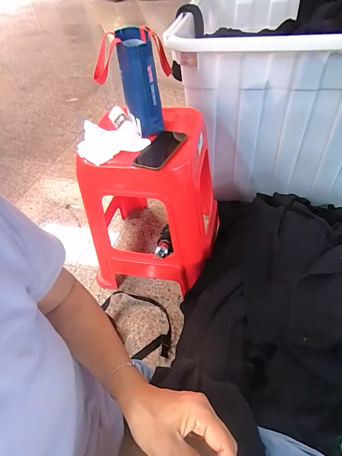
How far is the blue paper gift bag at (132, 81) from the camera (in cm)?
71.1
